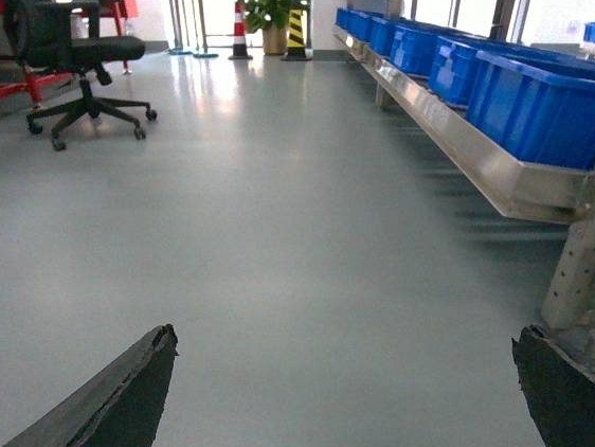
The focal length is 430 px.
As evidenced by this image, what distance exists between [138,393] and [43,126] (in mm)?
2719

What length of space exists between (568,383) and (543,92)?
85.0 cm

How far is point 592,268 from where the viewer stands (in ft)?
2.649

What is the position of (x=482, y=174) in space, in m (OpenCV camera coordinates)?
(0.398, -0.105, 0.913)

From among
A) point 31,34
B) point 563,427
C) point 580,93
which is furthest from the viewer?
point 31,34

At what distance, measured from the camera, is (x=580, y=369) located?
78 millimetres

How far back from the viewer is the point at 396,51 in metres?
1.754

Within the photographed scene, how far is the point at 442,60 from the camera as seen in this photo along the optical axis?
1.333 m

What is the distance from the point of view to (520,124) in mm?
835

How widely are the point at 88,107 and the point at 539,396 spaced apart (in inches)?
96.69

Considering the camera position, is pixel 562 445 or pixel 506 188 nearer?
pixel 562 445

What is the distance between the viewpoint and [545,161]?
819mm

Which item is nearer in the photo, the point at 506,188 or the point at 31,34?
the point at 506,188

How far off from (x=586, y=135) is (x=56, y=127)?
2.100 meters

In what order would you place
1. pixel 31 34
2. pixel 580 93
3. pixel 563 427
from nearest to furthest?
pixel 563 427 → pixel 580 93 → pixel 31 34

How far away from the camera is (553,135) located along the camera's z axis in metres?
0.791

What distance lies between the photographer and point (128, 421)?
79 millimetres

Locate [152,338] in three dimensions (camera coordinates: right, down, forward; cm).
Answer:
(-3.2, 2.5, 9.2)

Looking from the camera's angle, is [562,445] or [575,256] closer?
[562,445]

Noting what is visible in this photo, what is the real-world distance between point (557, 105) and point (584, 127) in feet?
0.235

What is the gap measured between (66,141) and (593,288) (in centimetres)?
223.6

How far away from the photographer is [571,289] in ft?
2.755

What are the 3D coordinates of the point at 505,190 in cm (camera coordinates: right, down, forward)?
(40.3, -6.4, 81.9)
